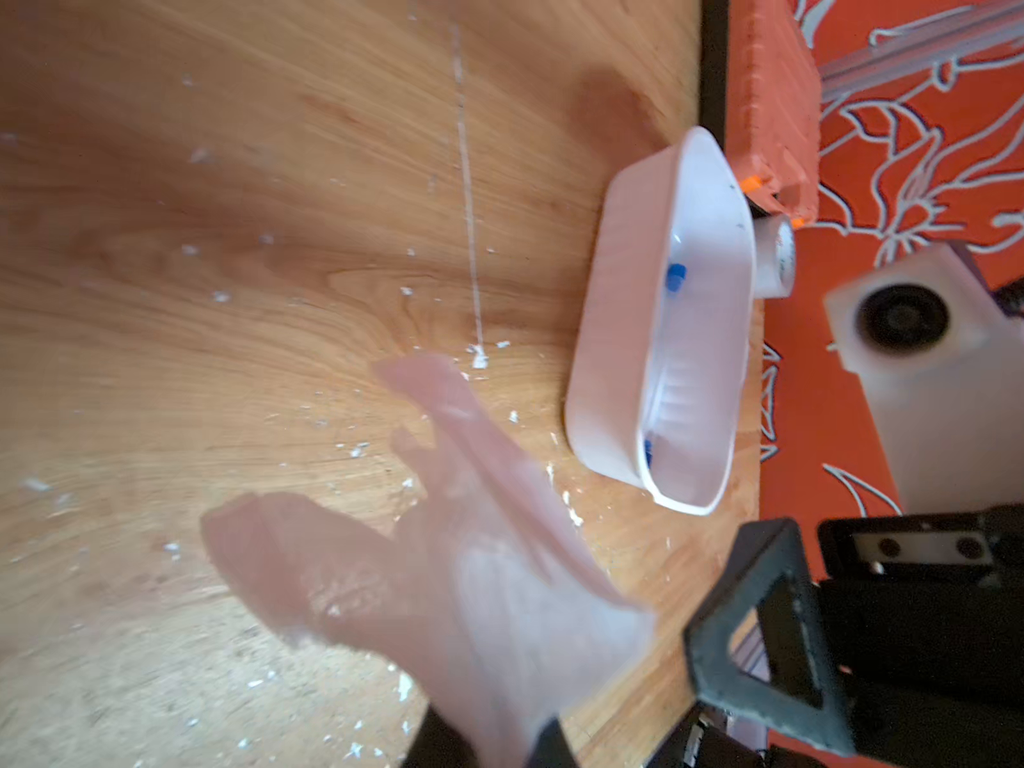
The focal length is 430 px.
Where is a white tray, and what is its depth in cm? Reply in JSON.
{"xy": [674, 372], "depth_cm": 39.4}
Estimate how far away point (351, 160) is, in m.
0.193
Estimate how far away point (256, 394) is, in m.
0.168
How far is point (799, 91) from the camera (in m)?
0.507
